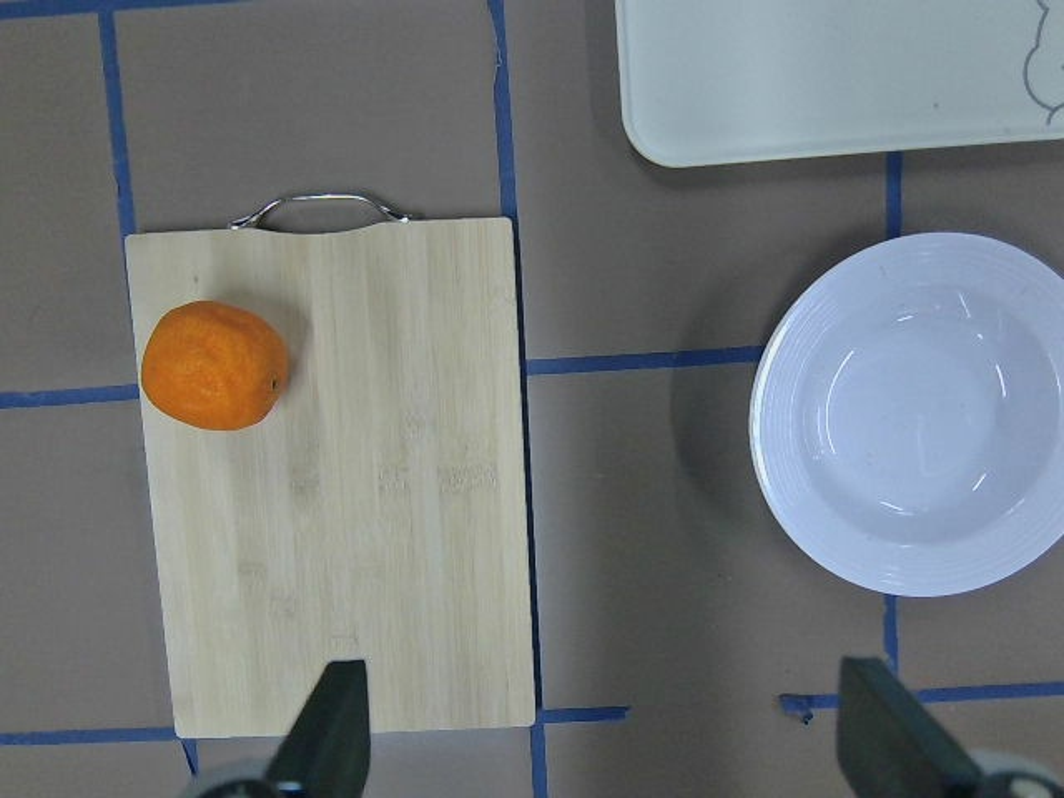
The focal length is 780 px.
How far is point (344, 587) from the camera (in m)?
0.499
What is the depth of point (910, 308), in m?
0.484
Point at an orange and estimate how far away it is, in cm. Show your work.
Pixel: (213, 364)
Edge pixels: (196, 427), (236, 306)
Span in pixels = √((236 − 196)² + (427 − 306)²) = 127 px
Physical span ≈ 7.2 cm
Distance = focal length × physical span / span in pixels = 780 × 7.2 / 127 = 44.2 cm
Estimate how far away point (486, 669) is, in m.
0.507
